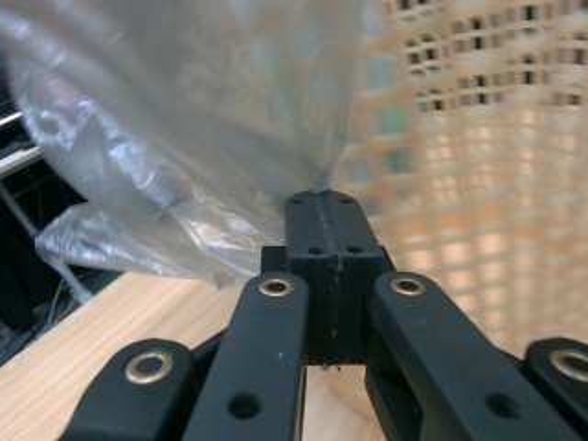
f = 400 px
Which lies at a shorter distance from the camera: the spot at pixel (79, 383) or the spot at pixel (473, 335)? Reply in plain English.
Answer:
The spot at pixel (473, 335) is closest.
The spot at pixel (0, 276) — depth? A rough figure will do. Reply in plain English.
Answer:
68 in.
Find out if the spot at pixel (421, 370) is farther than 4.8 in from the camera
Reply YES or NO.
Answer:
NO
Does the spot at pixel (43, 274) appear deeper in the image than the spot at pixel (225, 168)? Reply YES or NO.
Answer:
YES
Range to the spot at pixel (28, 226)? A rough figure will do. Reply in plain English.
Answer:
It's 66 in away.
